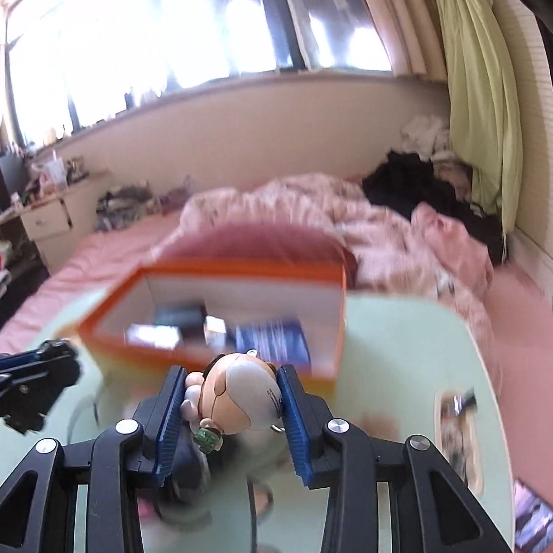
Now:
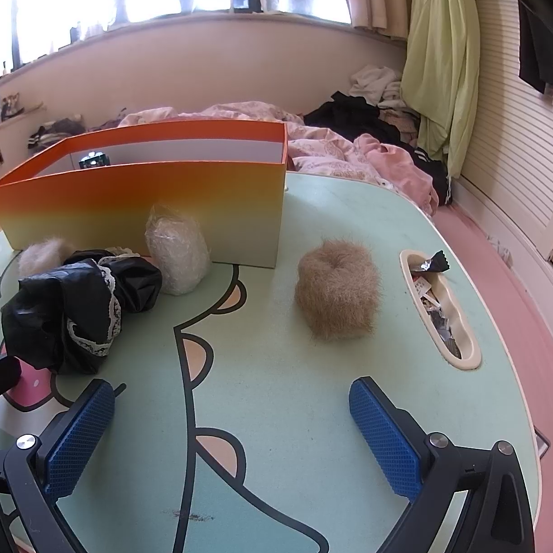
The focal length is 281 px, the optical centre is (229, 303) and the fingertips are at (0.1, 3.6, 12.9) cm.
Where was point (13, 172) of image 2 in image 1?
[98, 311]
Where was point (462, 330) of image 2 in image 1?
[473, 469]
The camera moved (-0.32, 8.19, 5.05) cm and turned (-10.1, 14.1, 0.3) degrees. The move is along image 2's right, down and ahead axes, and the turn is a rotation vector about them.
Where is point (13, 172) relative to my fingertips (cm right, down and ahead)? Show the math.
In image 1: (98, 311)
Lens distortion: too large to triangulate
Depth by eye ≈ 18.2 cm
Right of the camera ≈ -20.2 cm
Down from the camera ≈ -12.2 cm
From the fingertips = (right, down, depth) - fingertips = (-20.2, -12.2, 18.2) - (0.1, 3.6, 12.9) = (-20.3, -15.8, 5.3) cm
Between the fingers? no
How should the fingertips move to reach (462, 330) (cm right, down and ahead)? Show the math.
In image 1: (473, 469)
Lens distortion: too large to triangulate
Depth by eye ≈ 13.5 cm
Right of the camera ≈ 15.2 cm
Down from the camera ≈ 1.7 cm
From the fingertips = (right, down, depth) - fingertips = (15.2, 1.7, 13.5) - (0.1, 3.6, 12.9) = (15.1, -1.9, 0.6) cm
Between the fingers? no
